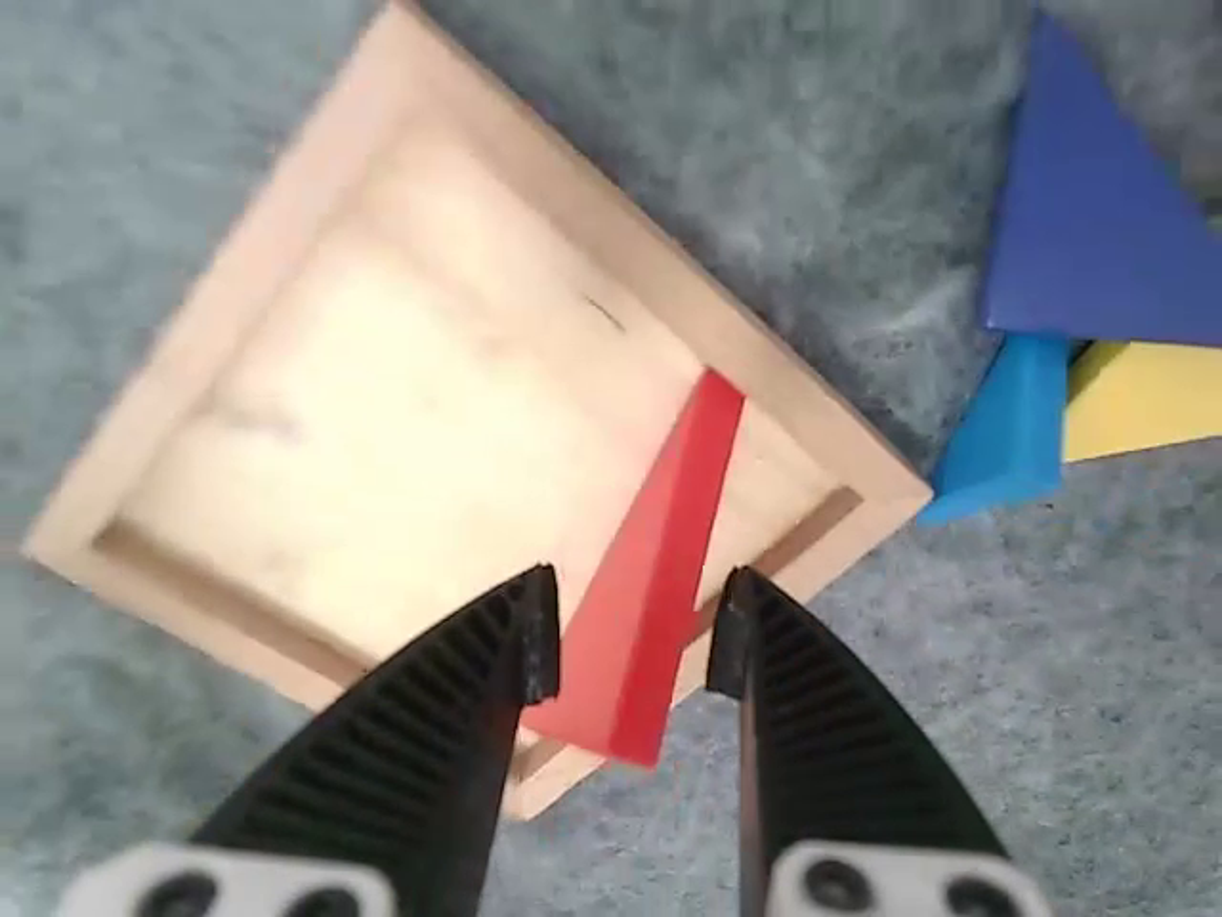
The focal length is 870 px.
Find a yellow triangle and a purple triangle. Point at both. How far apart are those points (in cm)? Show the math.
Yellow triangle: pixel (1138, 396), depth ≈ 15.0 cm
Purple triangle: pixel (1104, 253), depth ≈ 13.4 cm
Gap in the image plane ≈ 2.6 cm
Depth gap = 15.0 - 13.4 = 1.6 cm
Distance = sqrt(gap in the image plane^2 + depth gap^2) = sqrt(2.6^2 + 1.6^2) = 3.1 cm
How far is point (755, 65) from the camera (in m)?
0.131
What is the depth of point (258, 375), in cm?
15.7
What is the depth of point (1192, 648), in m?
0.186
